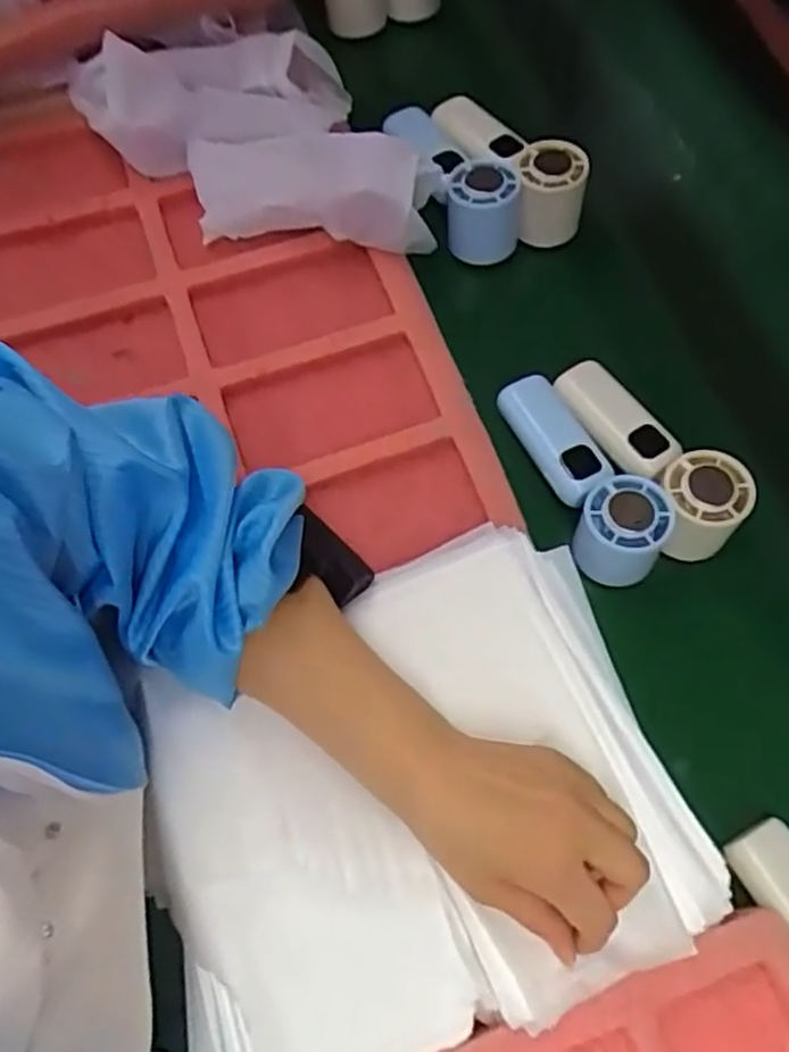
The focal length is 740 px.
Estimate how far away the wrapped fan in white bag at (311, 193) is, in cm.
54.1
